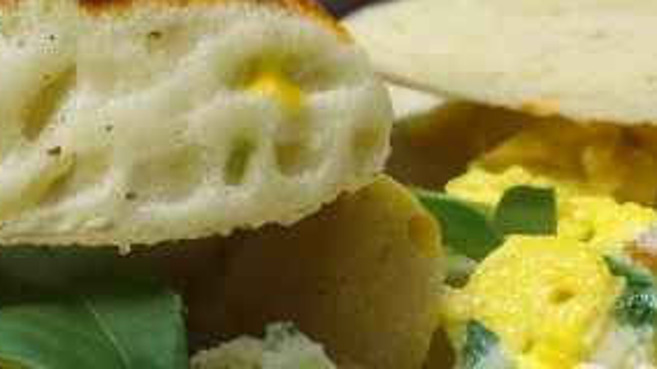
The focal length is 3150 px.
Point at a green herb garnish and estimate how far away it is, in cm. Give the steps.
Location: (488, 223)
Endpoints: (439, 226), (553, 212)
Span in pixels = √((553 - 439)² + (226 - 212)²) = 115 px
True span ≈ 1.7 cm
Distance = focal length × true span / span in pixels = 3150 × 1.7 / 115 = 46.6 cm
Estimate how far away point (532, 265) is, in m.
0.46
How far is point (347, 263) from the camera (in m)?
0.45
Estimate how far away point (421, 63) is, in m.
0.51
